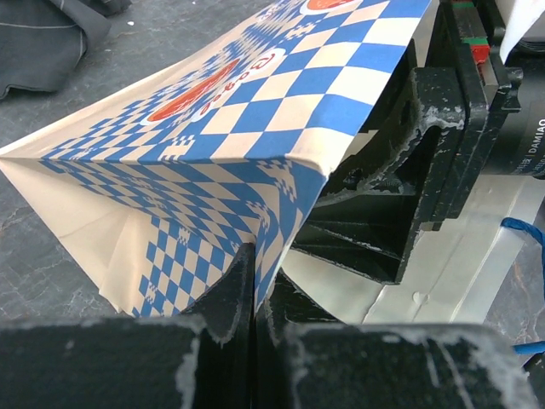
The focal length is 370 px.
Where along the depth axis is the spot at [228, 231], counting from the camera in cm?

14.9

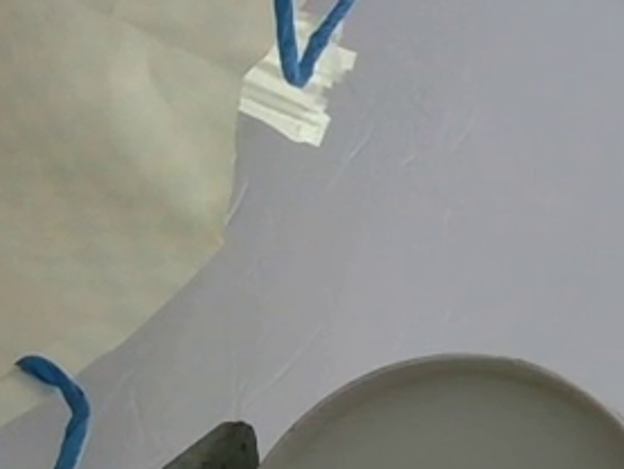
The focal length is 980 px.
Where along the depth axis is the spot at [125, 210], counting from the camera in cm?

36.7

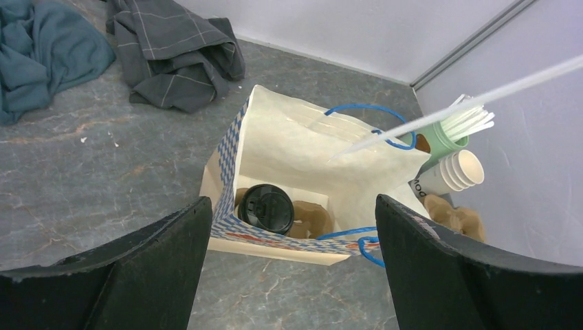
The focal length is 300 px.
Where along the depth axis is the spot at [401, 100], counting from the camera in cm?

96.5

